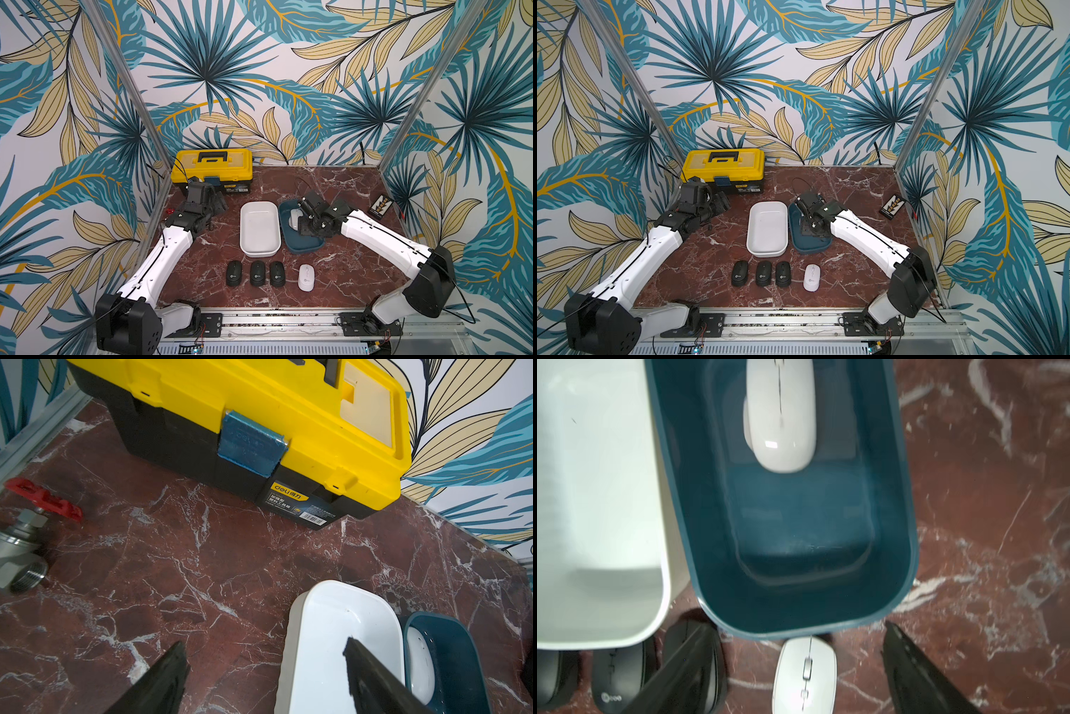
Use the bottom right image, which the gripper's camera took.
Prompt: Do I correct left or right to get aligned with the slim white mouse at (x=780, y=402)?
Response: left

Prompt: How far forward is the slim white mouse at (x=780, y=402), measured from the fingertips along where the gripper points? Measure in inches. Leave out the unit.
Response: 5.7

